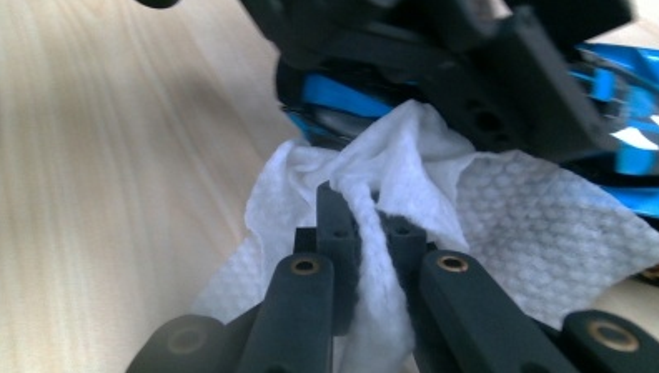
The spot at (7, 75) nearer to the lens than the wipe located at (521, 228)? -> nope
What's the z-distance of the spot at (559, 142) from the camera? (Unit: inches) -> 3 inches
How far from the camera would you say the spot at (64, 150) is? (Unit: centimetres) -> 15 centimetres
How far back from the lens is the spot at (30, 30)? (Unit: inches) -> 8 inches
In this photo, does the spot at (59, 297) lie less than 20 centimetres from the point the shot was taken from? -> yep
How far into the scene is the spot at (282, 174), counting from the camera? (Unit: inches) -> 4 inches
